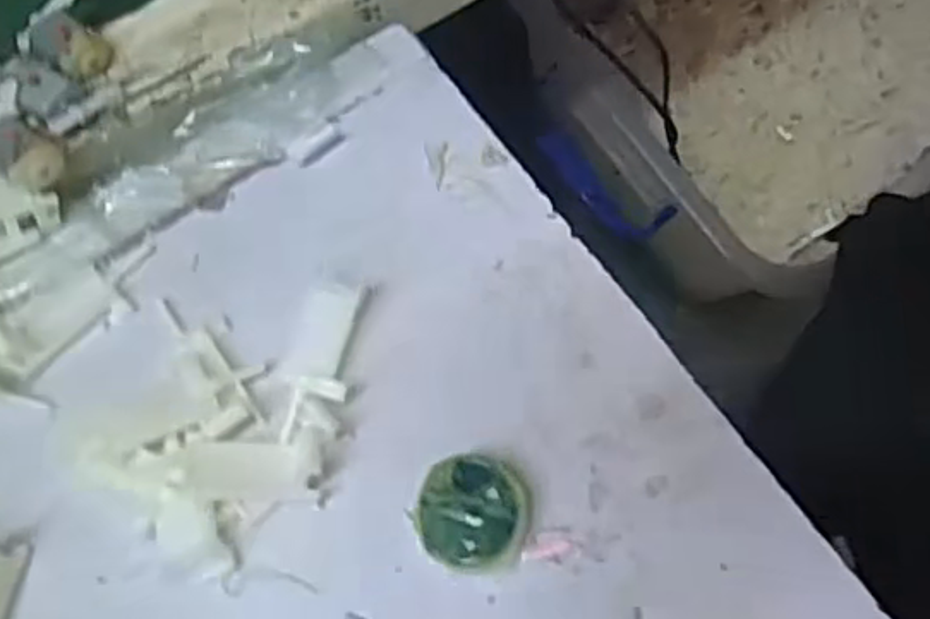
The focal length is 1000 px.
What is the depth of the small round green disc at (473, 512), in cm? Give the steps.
Edge pixels: (412, 512), (532, 512)
True span ≈ 3.7 cm
Span in the image = 532 - 412 = 120 px
Distance = focal length × true span / span in the image = 1000 × 3.7 / 120 = 30.8 cm
